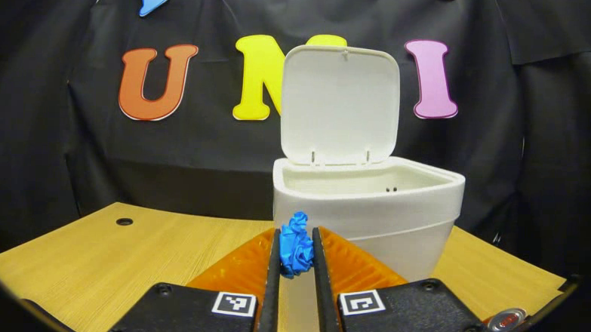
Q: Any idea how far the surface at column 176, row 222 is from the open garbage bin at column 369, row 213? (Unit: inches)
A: 24.0 in.
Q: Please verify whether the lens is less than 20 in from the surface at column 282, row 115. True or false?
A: True.
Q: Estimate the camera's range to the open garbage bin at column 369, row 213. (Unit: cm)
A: 17.2 cm.
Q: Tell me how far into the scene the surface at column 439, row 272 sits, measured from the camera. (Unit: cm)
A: 38.0 cm.
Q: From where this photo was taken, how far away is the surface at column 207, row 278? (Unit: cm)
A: 8.9 cm.
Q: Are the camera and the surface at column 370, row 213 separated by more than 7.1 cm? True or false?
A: True.
